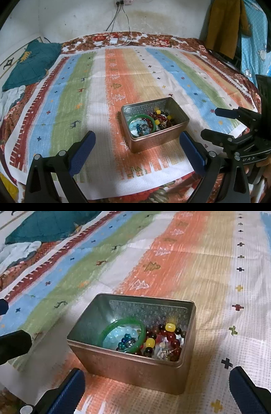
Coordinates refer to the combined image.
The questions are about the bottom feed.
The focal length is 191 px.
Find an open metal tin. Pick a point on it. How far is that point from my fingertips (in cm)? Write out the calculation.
Where the fingertips would meet: at (161, 372), depth ~ 12.9 cm
Open metal tin: at (129, 367), depth ~ 19.9 cm
Forward = object depth - fingertip depth = 19.9 - 12.9 = 7.0 cm
Right of the fingertips ~ -3.4 cm
Down from the fingertips ~ 1.5 cm
Total distance = sqrt(forward**2 + right**2 + down**2) = sqrt(7.0**2 + (-3.4)**2 + 1.5**2) = 7.9 cm
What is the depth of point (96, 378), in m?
0.244
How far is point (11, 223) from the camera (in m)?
0.653
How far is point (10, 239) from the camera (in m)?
0.641
